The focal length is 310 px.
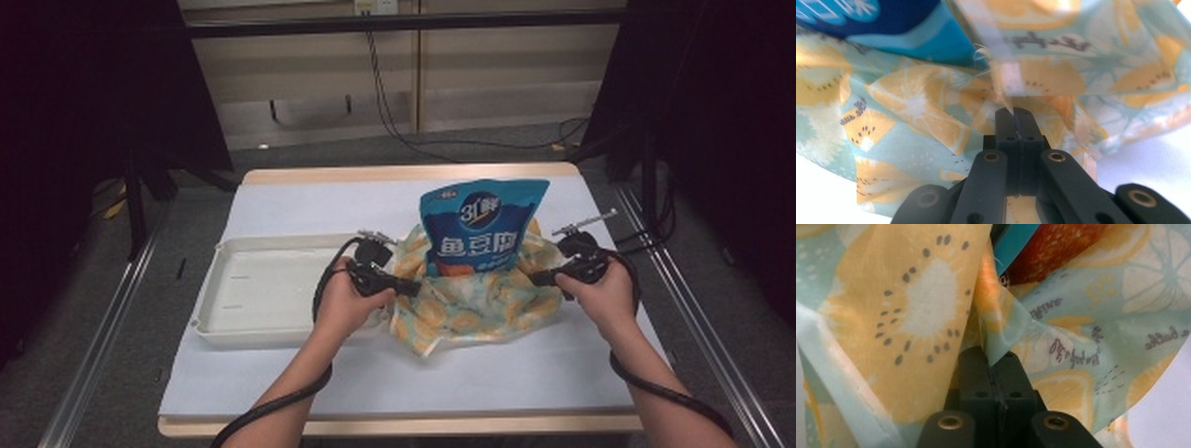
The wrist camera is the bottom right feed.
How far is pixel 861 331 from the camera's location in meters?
0.086

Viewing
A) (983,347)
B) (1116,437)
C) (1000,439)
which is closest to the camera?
(1000,439)

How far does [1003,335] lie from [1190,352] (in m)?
0.241

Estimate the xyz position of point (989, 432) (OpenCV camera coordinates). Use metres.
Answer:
(-0.001, 0.025, 0.079)

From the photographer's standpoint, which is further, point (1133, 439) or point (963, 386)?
point (1133, 439)

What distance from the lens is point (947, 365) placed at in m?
0.089

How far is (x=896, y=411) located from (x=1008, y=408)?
3.1 centimetres

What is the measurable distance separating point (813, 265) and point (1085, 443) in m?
0.094

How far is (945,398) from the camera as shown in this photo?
0.292ft

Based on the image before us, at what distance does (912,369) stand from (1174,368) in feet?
0.776

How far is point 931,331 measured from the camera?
88 mm

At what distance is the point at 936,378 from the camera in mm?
87

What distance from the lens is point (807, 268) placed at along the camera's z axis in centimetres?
9.5

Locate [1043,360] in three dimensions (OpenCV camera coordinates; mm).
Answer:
(19, 10, 123)

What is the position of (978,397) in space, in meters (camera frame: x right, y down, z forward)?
(-0.004, 0.016, 0.081)

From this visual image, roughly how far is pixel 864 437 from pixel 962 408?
2.8 cm

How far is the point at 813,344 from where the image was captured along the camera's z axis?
8.5 cm

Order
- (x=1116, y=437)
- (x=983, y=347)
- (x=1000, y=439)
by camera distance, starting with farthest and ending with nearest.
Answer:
(x=1116, y=437)
(x=983, y=347)
(x=1000, y=439)

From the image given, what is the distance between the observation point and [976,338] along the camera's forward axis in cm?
11.4

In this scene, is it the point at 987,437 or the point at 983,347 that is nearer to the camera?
the point at 987,437

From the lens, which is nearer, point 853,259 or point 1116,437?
point 853,259

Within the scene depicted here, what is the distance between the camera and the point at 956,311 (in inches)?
3.56
